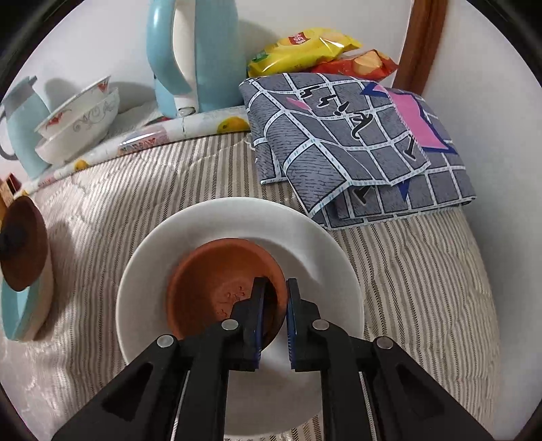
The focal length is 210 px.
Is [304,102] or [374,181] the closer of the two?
[374,181]

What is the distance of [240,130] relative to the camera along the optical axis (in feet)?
0.762

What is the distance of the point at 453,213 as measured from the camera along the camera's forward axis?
196 mm

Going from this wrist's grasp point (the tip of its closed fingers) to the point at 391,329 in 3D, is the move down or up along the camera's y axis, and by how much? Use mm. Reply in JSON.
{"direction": "down", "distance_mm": 41}

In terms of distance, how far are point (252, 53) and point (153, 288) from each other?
343mm

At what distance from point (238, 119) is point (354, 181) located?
164 millimetres

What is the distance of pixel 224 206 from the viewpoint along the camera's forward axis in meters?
0.111

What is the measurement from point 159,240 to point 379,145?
214 millimetres

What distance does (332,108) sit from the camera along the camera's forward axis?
187mm

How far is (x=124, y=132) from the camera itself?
255 millimetres

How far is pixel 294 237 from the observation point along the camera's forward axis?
0.368ft

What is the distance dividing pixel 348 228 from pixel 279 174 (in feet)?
0.259

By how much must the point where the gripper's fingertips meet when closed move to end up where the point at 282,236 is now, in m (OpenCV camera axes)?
(0.003, -0.034, -0.014)

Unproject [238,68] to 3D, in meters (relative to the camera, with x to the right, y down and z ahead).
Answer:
(-0.051, -0.225, 0.220)

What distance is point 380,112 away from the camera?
0.614 feet

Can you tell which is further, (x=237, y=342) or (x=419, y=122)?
(x=419, y=122)

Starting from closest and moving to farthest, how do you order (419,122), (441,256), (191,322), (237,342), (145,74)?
(237,342), (191,322), (441,256), (419,122), (145,74)

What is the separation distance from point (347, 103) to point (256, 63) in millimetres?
159

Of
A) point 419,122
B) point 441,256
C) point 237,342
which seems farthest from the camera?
point 419,122

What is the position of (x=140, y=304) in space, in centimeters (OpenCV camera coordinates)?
(-7.2, 3.9, 8.9)

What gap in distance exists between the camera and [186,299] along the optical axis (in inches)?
4.27

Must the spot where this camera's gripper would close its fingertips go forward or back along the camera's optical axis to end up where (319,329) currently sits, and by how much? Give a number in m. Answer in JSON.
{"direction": "back", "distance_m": 0.057}

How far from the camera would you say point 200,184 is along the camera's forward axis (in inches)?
7.72

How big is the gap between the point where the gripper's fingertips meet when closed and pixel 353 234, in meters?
0.088

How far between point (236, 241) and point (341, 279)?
6.0 cm

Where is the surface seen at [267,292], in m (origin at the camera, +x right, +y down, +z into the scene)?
(-0.004, 0.032, 0.106)

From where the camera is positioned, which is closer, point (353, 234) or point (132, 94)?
point (353, 234)
